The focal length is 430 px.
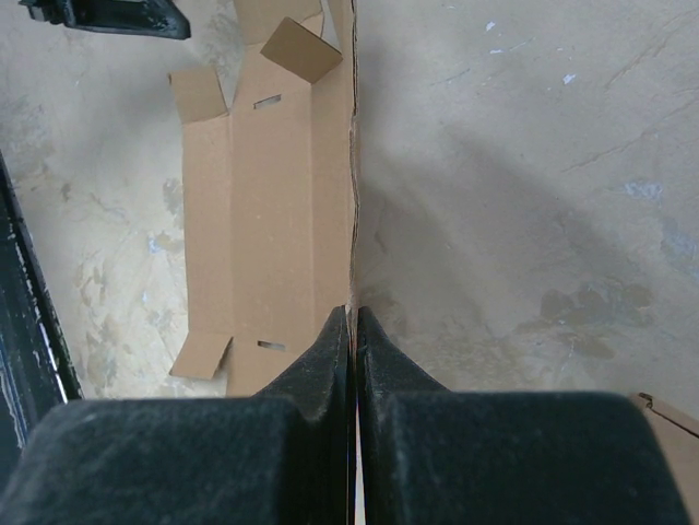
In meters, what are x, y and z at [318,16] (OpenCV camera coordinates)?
(-0.027, -0.174, 0.295)

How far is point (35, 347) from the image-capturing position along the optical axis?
43.7cm

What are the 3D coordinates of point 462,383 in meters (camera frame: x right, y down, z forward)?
(0.066, 0.072, 0.268)

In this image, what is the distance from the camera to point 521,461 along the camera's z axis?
31 mm

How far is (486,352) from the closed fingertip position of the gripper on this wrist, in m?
0.147

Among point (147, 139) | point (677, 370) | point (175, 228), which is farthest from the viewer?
point (147, 139)

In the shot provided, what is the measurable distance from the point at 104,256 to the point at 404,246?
0.311 meters

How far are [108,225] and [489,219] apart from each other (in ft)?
1.215

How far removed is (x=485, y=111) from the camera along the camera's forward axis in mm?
294

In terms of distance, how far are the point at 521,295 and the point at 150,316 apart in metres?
0.314

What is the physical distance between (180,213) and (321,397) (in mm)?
362

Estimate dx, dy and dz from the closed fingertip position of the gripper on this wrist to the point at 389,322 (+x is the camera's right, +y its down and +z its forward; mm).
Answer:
(23, 21, 145)

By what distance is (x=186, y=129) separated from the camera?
1.141ft

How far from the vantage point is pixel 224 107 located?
334mm

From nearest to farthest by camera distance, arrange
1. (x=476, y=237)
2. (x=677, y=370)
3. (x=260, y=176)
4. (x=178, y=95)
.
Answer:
(x=677, y=370) → (x=476, y=237) → (x=260, y=176) → (x=178, y=95)

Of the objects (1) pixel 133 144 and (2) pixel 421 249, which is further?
(1) pixel 133 144

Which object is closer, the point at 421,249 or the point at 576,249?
the point at 576,249

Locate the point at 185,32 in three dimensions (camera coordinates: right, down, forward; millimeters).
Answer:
(-136, -187, 336)

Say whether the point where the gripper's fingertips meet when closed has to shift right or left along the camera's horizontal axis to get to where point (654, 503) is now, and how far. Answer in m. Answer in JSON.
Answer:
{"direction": "right", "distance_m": 0.022}

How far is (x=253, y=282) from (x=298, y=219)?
6.5 cm

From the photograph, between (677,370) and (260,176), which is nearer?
(677,370)

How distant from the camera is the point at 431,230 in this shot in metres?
0.294

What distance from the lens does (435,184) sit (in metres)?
0.299

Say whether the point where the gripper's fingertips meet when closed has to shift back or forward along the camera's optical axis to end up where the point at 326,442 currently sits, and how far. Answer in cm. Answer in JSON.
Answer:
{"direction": "back", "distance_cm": 9.9}

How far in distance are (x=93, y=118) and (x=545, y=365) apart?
514mm

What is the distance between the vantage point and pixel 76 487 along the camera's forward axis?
0.101 ft

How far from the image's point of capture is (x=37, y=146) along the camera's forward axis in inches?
19.98
